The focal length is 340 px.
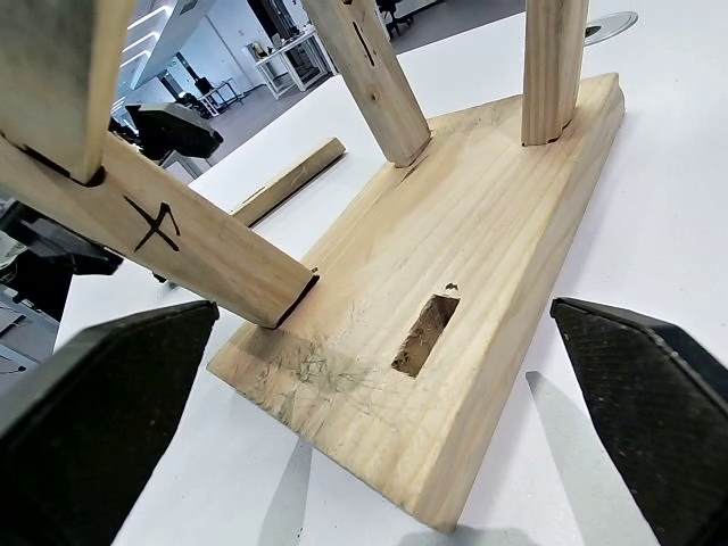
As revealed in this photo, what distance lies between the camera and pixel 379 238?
189mm

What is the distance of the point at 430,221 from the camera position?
0.575ft

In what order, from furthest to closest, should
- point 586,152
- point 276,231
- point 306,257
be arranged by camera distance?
point 276,231
point 306,257
point 586,152

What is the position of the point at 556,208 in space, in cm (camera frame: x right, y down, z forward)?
(7.4, -3.3, 14.3)

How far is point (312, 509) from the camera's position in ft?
0.43

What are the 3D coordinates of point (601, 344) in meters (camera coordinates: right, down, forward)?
(0.049, 0.012, 0.076)

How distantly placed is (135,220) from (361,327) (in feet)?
0.32

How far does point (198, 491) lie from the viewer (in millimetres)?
164

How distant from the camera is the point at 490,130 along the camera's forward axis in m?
0.21

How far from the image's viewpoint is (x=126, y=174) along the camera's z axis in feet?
0.43

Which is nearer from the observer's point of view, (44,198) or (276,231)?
(44,198)

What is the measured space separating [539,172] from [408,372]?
112mm

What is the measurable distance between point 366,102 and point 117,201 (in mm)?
147

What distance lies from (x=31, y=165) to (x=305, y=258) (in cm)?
12.6

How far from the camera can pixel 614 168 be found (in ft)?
0.57

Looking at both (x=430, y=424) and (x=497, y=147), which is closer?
(x=430, y=424)

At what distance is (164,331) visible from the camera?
0.07 metres

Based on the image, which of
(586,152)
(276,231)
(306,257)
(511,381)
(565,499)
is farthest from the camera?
(276,231)

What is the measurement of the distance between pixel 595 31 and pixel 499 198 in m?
0.26

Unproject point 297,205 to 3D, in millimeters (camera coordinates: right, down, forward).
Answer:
(-85, -90, 367)

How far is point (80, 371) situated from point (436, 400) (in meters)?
0.09

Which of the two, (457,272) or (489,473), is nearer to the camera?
(489,473)

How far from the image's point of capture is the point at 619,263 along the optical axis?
139 millimetres
